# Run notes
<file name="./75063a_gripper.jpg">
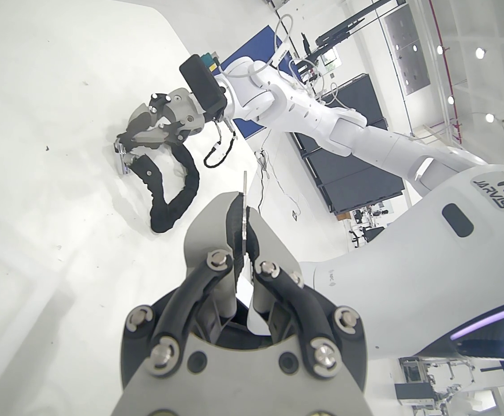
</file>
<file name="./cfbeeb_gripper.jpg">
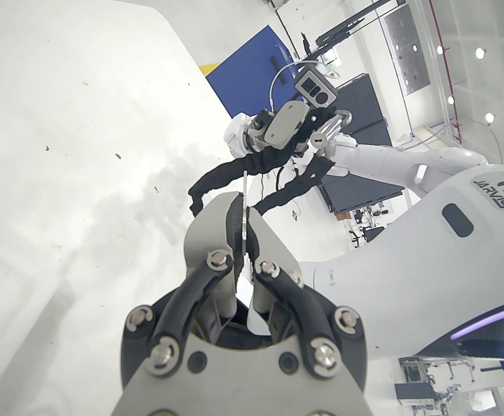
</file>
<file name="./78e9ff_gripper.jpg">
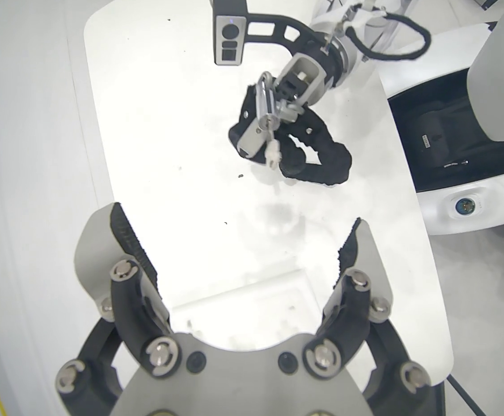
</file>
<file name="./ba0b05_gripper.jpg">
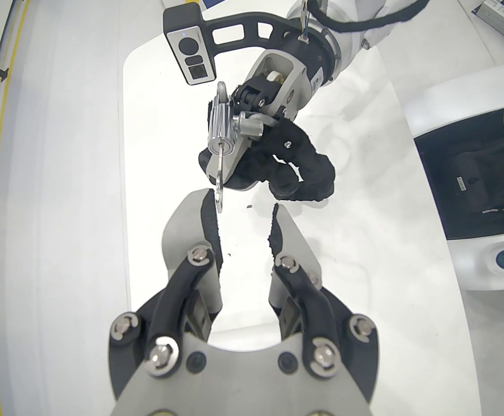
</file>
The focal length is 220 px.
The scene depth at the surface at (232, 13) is 0.5 meters.
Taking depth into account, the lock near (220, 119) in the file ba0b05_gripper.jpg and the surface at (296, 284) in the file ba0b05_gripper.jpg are 0.1 meters apart.
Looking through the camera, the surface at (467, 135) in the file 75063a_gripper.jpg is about 4.7 meters away.
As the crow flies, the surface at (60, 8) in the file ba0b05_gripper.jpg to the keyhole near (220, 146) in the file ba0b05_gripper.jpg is 3.4 meters.
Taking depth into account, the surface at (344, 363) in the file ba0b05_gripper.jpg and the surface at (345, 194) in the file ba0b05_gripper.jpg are 0.3 meters apart.
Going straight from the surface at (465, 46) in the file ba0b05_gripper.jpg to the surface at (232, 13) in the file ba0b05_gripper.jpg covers 1.1 meters.
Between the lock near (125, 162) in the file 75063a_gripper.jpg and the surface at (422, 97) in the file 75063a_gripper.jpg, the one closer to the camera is the lock near (125, 162) in the file 75063a_gripper.jpg.
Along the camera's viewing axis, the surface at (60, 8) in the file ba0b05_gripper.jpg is 2.0 meters out.
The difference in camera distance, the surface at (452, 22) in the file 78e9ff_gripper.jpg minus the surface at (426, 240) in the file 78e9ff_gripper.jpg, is 0.5 meters.
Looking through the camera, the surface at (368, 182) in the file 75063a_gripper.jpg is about 4.4 meters away.
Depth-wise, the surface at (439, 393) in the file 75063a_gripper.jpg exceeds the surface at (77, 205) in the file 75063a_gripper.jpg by 3.9 meters.
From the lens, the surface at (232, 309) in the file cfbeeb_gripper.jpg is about 0.1 meters away.
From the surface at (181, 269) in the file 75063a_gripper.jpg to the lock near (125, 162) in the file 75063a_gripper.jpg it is 0.2 meters.
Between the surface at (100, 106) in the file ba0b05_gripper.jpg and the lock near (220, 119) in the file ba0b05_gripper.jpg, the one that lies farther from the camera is the surface at (100, 106) in the file ba0b05_gripper.jpg.
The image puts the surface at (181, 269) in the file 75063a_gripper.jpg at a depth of 0.4 meters.
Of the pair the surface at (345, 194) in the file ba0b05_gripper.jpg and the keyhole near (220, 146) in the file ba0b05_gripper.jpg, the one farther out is the surface at (345, 194) in the file ba0b05_gripper.jpg.
